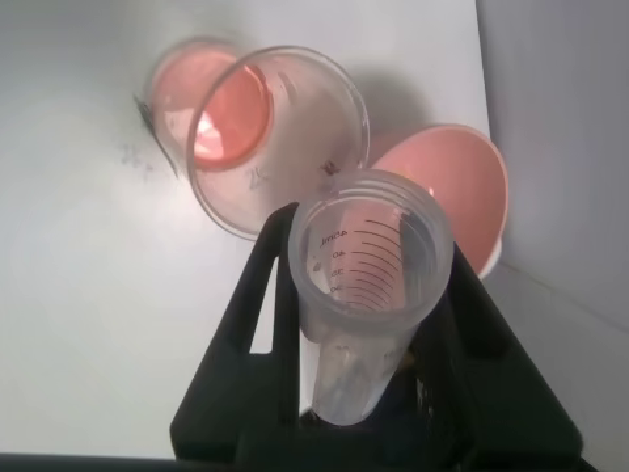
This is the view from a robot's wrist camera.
- Find the distance between the surface at (50, 298) and the camera. A rough figure will do.
- 253 mm
- Estimate the distance that separates the surface at (412, 131) and the surface at (50, 298). A rough figure will do.
- 236 mm
- How far away from the viewer does the surface at (239, 33) sit? A rough figure will do.
- 246 mm
- what is distance between the surface at (239, 33) and the surface at (211, 146)
A rough figure will do.
- 67 mm
- Between the surface at (199, 249) and the surface at (93, 243), what's the distance? A rough figure will do.
- 64 mm
- Between the surface at (412, 131) and the surface at (199, 249), which is at greater depth?
- The surface at (199, 249)
